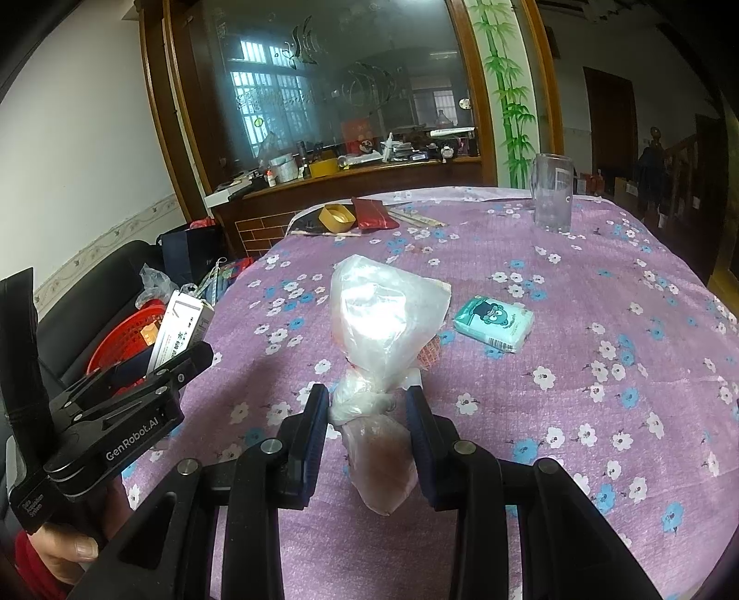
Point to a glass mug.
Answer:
(552, 194)

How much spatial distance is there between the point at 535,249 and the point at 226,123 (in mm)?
1513

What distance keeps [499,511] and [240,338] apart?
369mm

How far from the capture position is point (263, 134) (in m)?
1.049

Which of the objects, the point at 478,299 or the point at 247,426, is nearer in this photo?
the point at 247,426

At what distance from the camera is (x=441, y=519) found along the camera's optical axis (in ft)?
0.485

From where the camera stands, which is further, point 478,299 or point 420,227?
point 420,227

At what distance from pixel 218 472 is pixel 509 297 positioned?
346 mm

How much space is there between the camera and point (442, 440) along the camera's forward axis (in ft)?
0.257

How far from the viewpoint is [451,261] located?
1.348 feet

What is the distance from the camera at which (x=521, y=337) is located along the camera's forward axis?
24.0cm

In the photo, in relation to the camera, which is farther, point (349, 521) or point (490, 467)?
point (349, 521)

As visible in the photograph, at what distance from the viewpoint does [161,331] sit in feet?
0.594

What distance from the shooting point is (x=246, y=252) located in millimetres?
1289

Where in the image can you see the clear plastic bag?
[383, 318]

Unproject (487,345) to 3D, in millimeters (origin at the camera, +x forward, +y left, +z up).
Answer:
(263, -122, -26)

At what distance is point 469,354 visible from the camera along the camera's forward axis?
0.855 feet

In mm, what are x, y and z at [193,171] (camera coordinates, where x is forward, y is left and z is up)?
(1223, 965, 835)

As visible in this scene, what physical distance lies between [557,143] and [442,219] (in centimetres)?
59.1
